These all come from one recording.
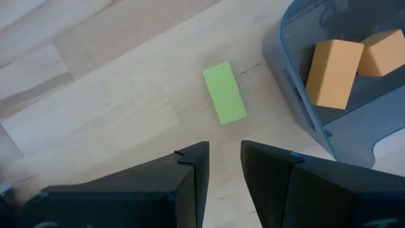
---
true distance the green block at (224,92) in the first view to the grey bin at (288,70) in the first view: 71 mm
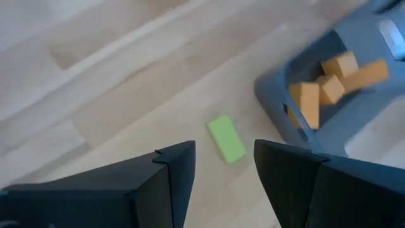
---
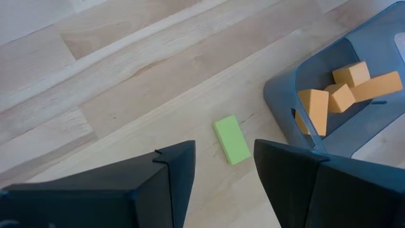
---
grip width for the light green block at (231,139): 32 mm
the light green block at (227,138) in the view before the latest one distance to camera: 267 mm
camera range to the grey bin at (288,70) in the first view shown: 155 mm
